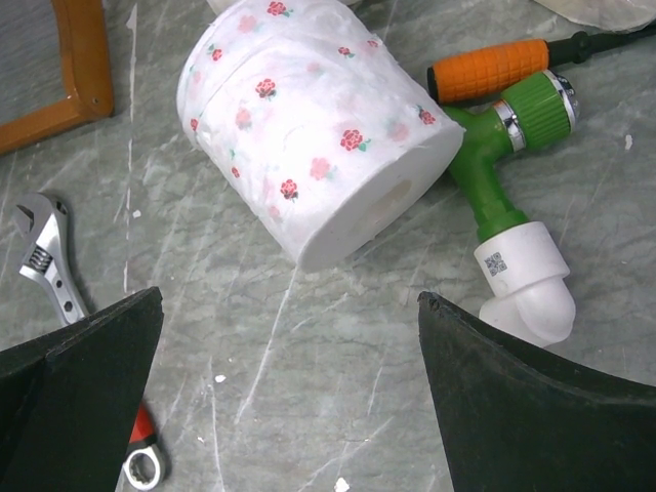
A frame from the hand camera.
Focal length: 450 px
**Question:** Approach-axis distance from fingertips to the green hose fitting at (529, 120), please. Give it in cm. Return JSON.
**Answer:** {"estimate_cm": 11.7}

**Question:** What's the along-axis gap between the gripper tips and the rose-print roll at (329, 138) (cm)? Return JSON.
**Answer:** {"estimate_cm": 7.7}

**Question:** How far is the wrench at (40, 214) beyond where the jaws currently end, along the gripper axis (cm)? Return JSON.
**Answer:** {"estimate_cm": 16.8}

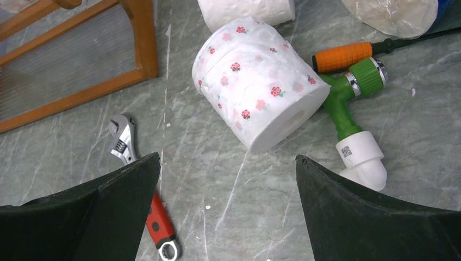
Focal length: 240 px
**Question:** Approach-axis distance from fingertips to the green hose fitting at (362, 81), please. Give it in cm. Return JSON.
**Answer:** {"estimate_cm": 12.0}

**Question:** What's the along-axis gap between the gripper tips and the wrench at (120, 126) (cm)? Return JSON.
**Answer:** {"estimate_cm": 17.6}

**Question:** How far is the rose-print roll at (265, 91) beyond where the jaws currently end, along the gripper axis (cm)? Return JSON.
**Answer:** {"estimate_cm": 8.5}

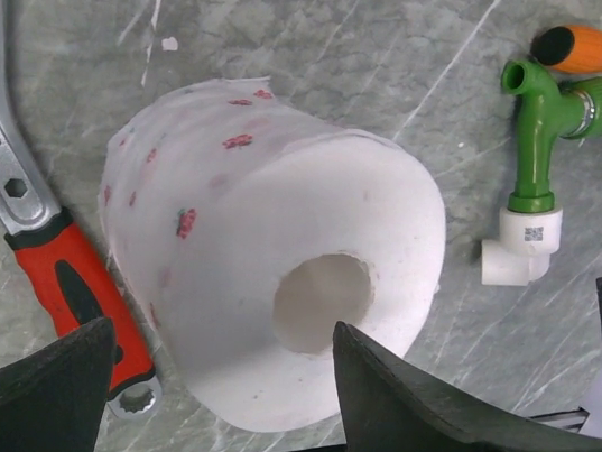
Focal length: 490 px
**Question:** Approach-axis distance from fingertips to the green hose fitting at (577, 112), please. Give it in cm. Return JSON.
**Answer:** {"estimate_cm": 19.2}

